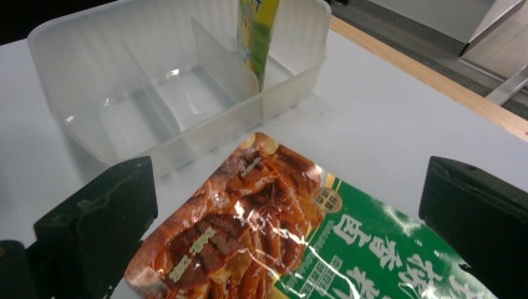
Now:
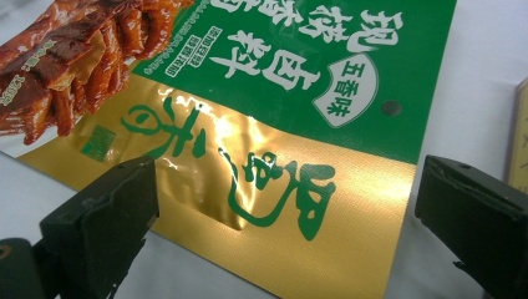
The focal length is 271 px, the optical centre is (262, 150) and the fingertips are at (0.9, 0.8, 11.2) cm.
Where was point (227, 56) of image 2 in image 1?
[346, 291]
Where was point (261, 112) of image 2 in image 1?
out of view
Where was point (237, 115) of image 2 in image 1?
out of view
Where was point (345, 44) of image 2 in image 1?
out of view
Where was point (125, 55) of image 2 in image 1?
[268, 264]
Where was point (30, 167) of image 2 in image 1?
out of view
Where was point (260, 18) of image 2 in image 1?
[371, 257]
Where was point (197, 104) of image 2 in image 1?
out of view
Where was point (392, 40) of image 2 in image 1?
out of view
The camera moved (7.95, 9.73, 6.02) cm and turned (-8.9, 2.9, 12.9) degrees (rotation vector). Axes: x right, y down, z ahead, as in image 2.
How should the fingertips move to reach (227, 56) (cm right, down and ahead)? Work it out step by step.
Match in image 1: (346, 291)
Lens distortion: small
With the camera's turn undone = (346, 291) rotated by (8.9, -2.9, -12.9) degrees = (349, 221)
Disparity in y = 221 - 56 = 165 px
Pixels from centre = 221 - 150 = 71 px
Depth = (focal length × move down - pixels from centre × move ahead) / disparity = (271 × 9.73 - 71 × 6.02) / 165 = (2636.83 - 427.42) / 165 = 2209.41 / 165 = 13.4 cm
Right of the camera = (x - centre x) × depth / focal length = (227 - 262) × 13.4 / 271 = -1.7 cm
Down from the camera = (y - centre y) × depth / focal length = (56 - 150) × 13.4 / 271 = -4.6 cm
Offset = (right, down, depth) - fingertips = (-1.7, -4.6, 13.4) - (0.9, 0.8, 11.2) = (-2.6, -5.4, 2.2) cm
Between the fingers? no
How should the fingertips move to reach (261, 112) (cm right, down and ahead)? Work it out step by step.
Match in image 1: out of view, so can't triangulate
Depth by eye ≈ 11.8 cm
Right of the camera = (x - centre x) × depth / focal length = (261 - 262) × 11.8 / 271 = 0.0 cm
Down from the camera = (y - centre y) × depth / focal length = (112 - 150) × 11.8 / 271 = -1.7 cm
Offset = (right, down, depth) - fingertips = (0.0, -1.7, 11.8) - (0.9, 0.8, 11.2) = (-0.9, -2.5, 0.6) cm
Between the fingers? no
